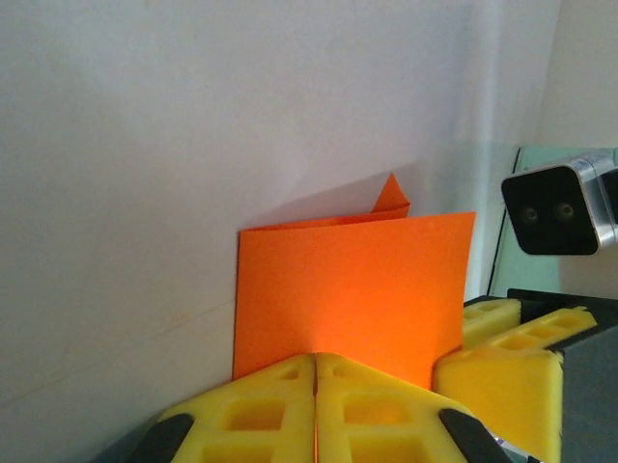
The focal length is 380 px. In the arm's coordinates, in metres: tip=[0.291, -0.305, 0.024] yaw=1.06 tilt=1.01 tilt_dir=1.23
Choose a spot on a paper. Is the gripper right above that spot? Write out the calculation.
Paper: at (352, 285)
Spot straight below the gripper: (290, 361)
Gap right in the image ≈ 0.015 m
Gap up in the image ≈ 0.019 m
Image right, in the arm's axes = (cos(yaw), sin(yaw)) = (cos(1.06), sin(1.06)) = (0.489, 0.872)
Image up, in the arm's axes = (-sin(yaw), cos(yaw)) = (-0.872, 0.489)
Move = gap right · image right + gap up · image up = 0.015 · (0.489, 0.872) + 0.019 · (-0.872, 0.489) = (-0.009, 0.022) m
Goal = tip + move = (0.291, -0.305) + (-0.009, 0.022) = (0.282, -0.283) m
Distance to move = √((-0.009)² + 0.022²) = 0.024 m
Lined up (within 0.02 m)? 0.024 ≥ 0.02, so no
